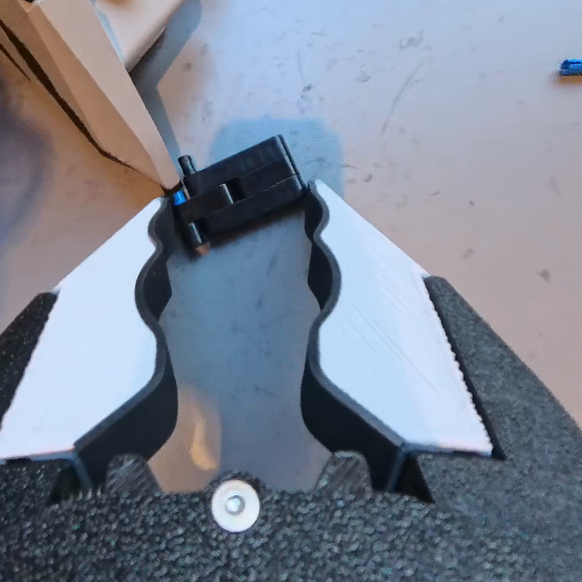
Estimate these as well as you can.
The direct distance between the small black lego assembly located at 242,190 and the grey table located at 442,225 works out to 2.8 in.
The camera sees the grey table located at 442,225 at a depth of 6.0 in.
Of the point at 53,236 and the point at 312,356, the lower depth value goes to the point at 312,356.
